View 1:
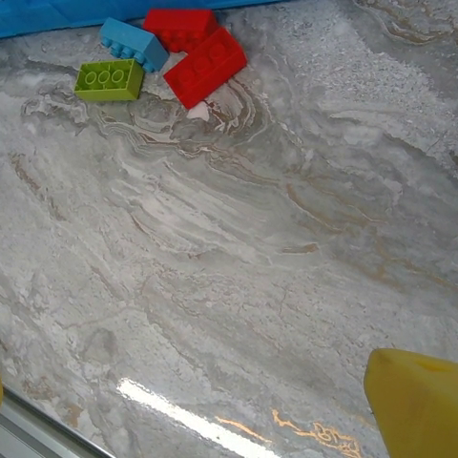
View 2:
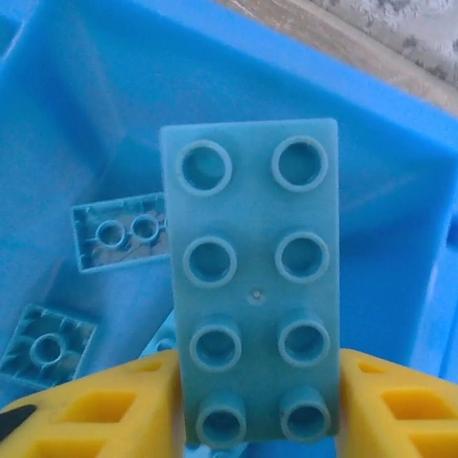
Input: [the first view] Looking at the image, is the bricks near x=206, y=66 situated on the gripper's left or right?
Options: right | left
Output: right
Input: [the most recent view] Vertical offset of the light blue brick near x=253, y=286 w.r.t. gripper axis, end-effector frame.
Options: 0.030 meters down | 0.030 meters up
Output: 0.030 meters up
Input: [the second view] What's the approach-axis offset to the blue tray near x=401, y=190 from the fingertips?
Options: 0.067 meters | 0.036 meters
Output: 0.067 meters
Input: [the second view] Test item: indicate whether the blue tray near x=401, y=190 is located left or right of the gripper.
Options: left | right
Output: right
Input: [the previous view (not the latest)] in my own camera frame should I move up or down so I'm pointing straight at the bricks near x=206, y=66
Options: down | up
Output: up
